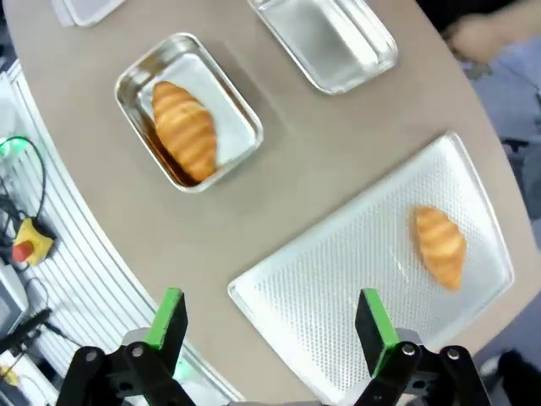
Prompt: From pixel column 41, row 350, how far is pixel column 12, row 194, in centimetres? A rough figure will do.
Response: 43 centimetres.

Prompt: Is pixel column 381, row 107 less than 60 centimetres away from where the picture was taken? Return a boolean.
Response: True

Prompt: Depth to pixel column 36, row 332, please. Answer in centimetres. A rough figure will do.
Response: 59 centimetres.

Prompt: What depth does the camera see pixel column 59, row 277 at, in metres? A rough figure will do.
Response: 0.58 metres.

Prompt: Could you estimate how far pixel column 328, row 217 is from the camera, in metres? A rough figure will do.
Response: 0.41 metres.

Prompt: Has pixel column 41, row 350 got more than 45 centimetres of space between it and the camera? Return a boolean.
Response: True

